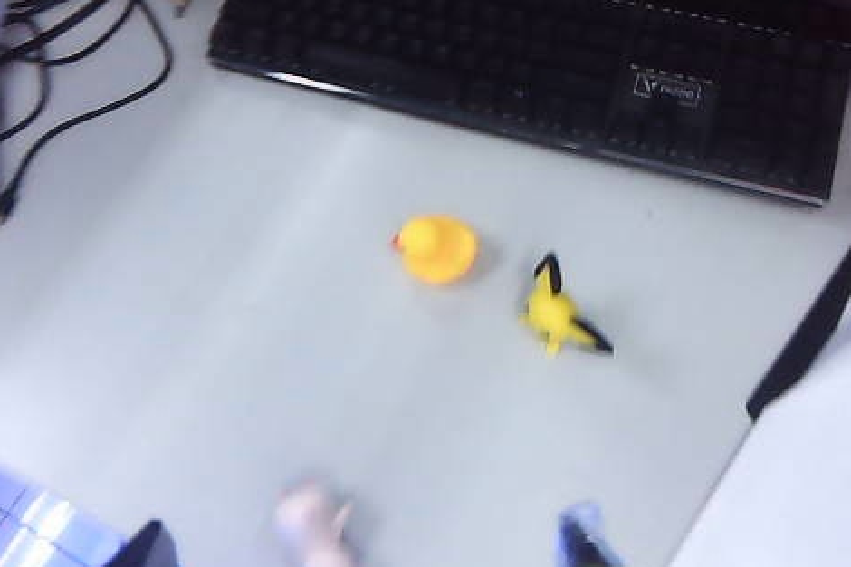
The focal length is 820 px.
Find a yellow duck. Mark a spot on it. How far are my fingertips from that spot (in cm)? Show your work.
Where the fingertips would meet: at (364, 531), depth: about 9.6 cm
Yellow duck: at (437, 245), depth: about 51.1 cm
Ahead = object depth - fingertip depth = 51.1 - 9.6 = 41.5 cm
Right of the fingertips: about 0.6 cm
Down from the fingertips: about -1.6 cm
Straight-line distance = sqrt(ahead^2 + right^2 + down^2) = sqrt(41.5^2 + 0.6^2 + (-1.6)^2) = 41.5 cm
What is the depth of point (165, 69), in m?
0.606
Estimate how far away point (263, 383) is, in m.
0.511
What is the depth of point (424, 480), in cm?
48.5
